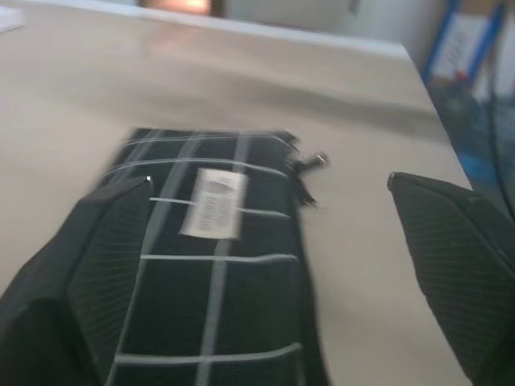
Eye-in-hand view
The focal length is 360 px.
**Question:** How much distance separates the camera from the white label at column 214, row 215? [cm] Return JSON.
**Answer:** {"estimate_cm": 19.4}

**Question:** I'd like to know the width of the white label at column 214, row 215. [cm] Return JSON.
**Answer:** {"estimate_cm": 2.7}

